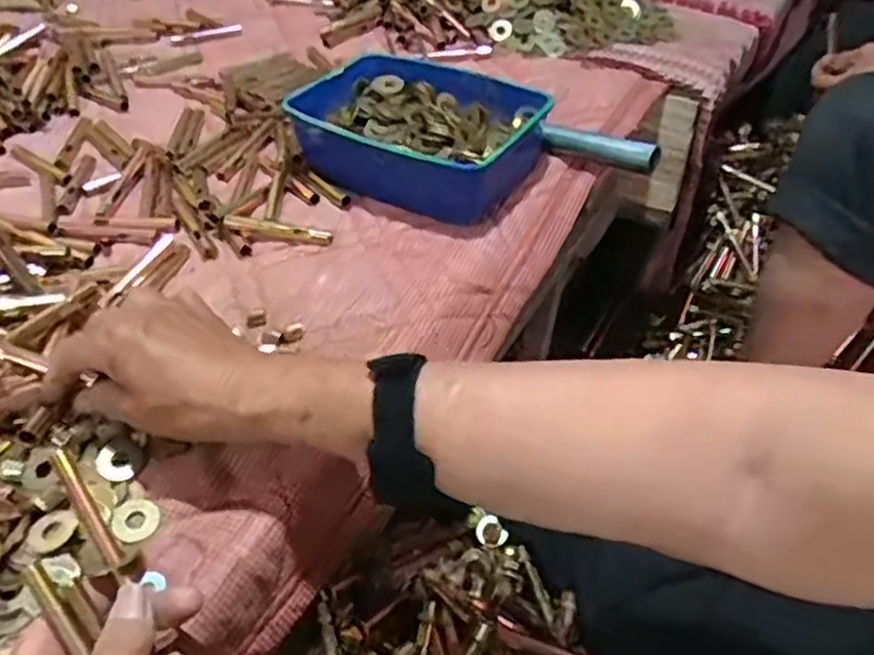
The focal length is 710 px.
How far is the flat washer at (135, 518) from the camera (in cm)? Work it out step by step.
Endpoints: (109, 521), (160, 520)
Real size ≈ 2.8 cm
Size in the image = sqrt((160 - 109)^2 + (521 - 520)^2) = 51 px
Depth = focal length * real size / size in the image = 710 * 2.8 / 51 = 39.0 cm
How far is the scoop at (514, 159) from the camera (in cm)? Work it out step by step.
Endpoints: (322, 76), (647, 173)
Real size ≈ 29.0 cm
Size in the image = sqrt((647 - 322)^2 + (173 - 76)^2) = 339 px
Depth = focal length * real size / size in the image = 710 * 29.0 / 339 = 60.7 cm
